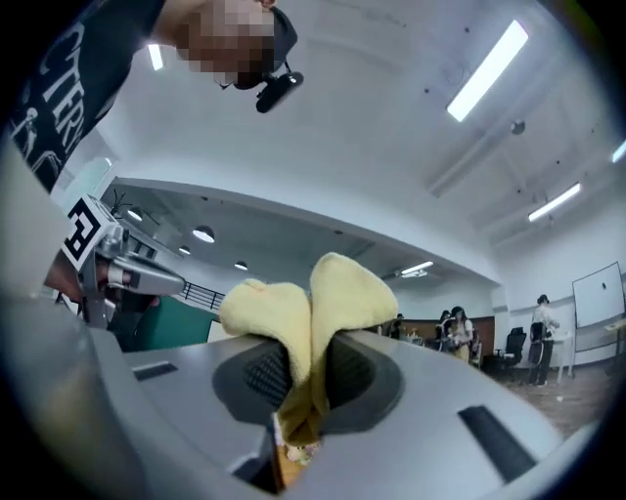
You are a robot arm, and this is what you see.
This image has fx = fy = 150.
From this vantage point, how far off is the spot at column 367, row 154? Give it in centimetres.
around 202.4 centimetres
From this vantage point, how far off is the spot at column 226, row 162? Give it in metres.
around 1.459 metres
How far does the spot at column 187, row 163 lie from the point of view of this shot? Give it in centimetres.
around 136.5 centimetres
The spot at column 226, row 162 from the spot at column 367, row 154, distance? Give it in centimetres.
around 201.6 centimetres
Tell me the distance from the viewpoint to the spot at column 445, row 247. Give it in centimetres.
around 179.7 centimetres
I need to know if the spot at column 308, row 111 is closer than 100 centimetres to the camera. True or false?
false
